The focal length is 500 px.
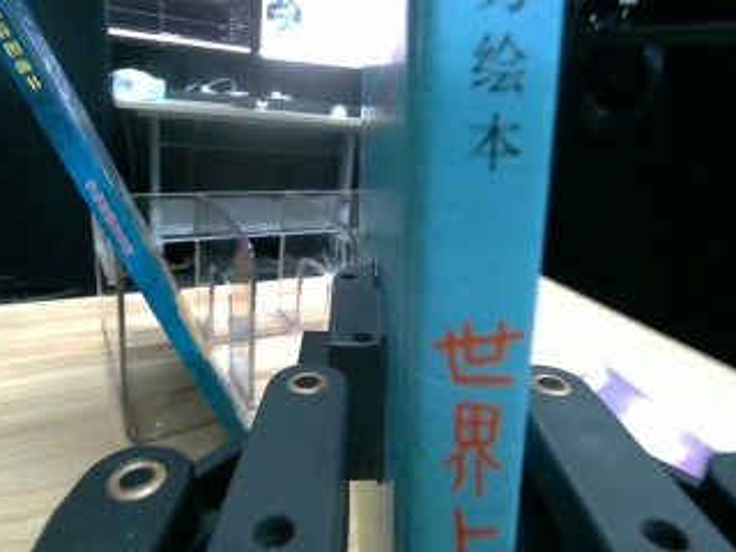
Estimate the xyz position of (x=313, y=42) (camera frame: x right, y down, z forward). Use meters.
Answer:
(-0.197, -0.844, 1.797)

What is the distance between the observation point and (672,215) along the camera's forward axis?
1.335m

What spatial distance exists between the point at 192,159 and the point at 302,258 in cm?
162.0

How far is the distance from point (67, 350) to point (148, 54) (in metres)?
1.549

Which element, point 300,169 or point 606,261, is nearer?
point 606,261

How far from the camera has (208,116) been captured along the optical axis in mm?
1408

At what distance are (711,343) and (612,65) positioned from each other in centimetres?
81.7

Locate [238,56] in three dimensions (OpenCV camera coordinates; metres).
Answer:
(-0.465, -0.785, 1.766)

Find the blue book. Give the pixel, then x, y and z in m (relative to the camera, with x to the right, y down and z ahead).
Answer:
(93, 196), at (-0.093, -0.027, 0.164)

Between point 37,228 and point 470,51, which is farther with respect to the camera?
point 37,228

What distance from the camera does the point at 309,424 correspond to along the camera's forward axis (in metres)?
0.066

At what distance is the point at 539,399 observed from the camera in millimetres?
74

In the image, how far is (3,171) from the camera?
153.8 centimetres

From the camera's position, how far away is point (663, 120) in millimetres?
1347

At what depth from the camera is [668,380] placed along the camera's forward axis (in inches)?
18.82

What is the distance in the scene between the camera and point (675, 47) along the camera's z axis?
4.275 feet

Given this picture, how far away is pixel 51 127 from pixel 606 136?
1.602 metres

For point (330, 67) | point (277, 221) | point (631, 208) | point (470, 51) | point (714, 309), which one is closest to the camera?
point (470, 51)
